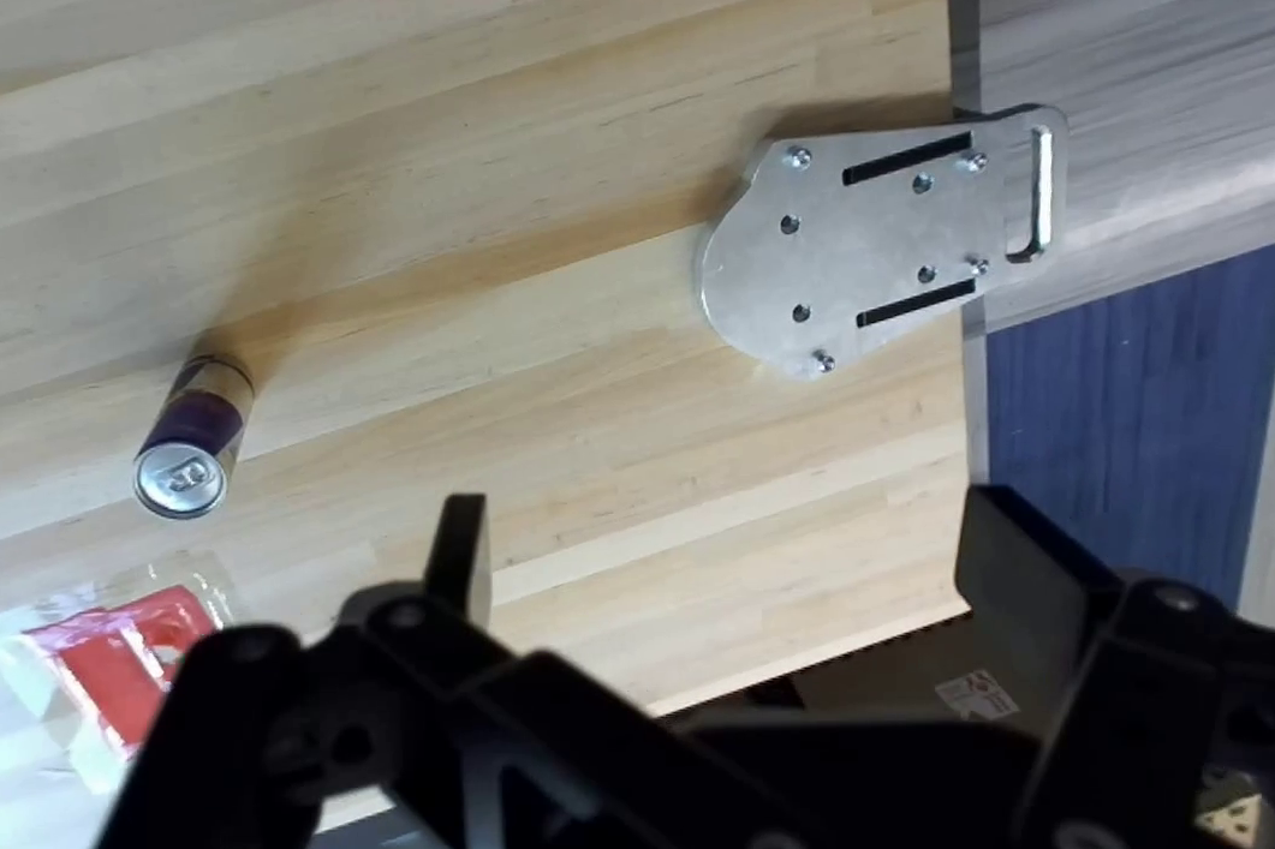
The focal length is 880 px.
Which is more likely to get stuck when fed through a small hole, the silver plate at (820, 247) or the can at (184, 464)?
the silver plate
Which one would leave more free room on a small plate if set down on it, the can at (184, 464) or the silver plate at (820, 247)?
the can
